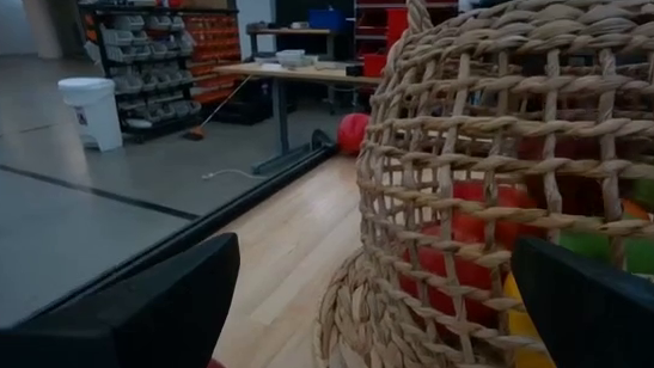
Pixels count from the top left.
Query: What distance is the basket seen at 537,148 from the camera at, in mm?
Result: 183
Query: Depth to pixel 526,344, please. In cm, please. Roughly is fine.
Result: 18
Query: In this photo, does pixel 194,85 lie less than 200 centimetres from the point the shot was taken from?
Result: no
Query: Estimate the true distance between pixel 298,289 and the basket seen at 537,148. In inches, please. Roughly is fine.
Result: 10
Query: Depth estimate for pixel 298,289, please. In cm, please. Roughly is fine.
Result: 38
